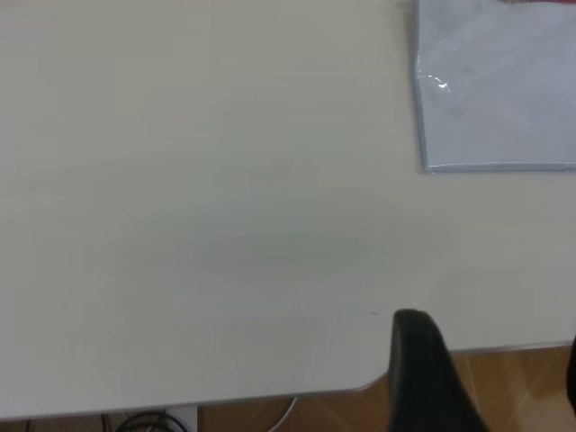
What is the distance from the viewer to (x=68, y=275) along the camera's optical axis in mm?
476

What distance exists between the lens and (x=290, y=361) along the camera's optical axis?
0.453 metres

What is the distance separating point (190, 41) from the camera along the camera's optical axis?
0.591 meters

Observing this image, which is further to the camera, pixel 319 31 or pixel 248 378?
pixel 319 31

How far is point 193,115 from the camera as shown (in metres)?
0.551

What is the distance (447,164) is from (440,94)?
0.273 ft

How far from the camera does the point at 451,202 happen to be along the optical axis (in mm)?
521

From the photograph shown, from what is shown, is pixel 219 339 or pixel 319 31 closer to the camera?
pixel 219 339

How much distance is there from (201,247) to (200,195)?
5.3 cm

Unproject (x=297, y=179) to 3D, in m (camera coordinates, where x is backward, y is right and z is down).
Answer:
(-0.525, 0.003, -0.041)

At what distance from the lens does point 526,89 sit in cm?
57.7

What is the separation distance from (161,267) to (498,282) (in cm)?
29.6

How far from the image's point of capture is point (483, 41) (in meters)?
0.601

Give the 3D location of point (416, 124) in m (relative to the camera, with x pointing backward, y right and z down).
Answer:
(-0.556, 0.123, -0.099)

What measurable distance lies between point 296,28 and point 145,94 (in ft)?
0.589

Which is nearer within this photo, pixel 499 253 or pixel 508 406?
pixel 499 253

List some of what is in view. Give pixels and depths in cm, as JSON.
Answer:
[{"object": "bag", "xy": [504, 91], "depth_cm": 57.4}]

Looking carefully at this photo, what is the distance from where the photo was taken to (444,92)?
1.875ft
